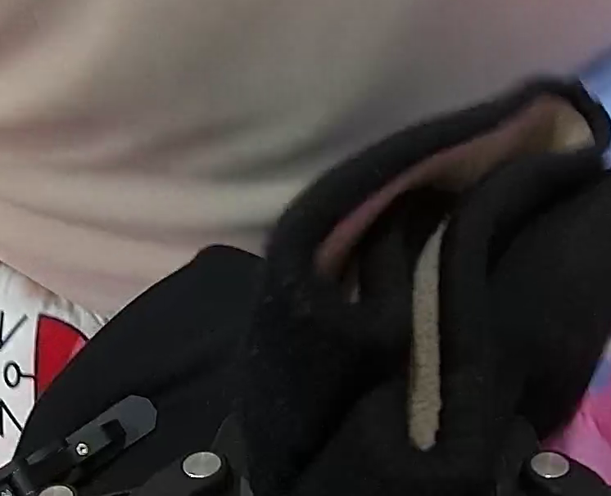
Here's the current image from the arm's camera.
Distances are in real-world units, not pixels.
Give me the direct distance from the spot at pixel 391,440 to the spot at pixel 344,60. Reply in plain English.
Answer:
I get 6.2 inches.
Could you estimate how far the spot at pixel 75,17 is from the camera? Reply in plain English.
Answer:
Maybe 7.7 inches.
Of the two, the spot at pixel 344,60 and the spot at pixel 391,440, which one is farther back? Reply in plain English.
Answer:
The spot at pixel 344,60 is farther.
Estimate the real-world distance between the spot at pixel 242,472 and the spot at pixel 75,17. Reply in plain English.
Answer:
Somewhere around 7.9 inches.
Measure how much further back the spot at pixel 333,69 is relative to the spot at pixel 242,472. Reply in plain English.
Answer:
4.4 inches.
